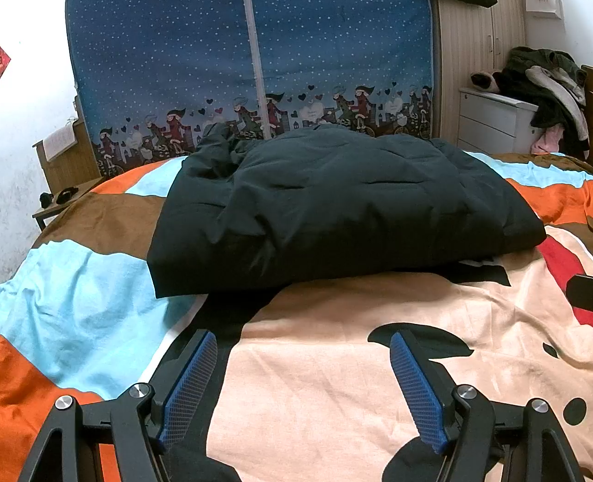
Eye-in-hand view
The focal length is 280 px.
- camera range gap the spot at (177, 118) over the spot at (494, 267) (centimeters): 63.9
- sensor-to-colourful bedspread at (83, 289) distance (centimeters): 30.1
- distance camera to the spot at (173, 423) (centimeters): 6.5
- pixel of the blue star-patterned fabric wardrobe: (249, 54)
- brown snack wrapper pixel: not visible
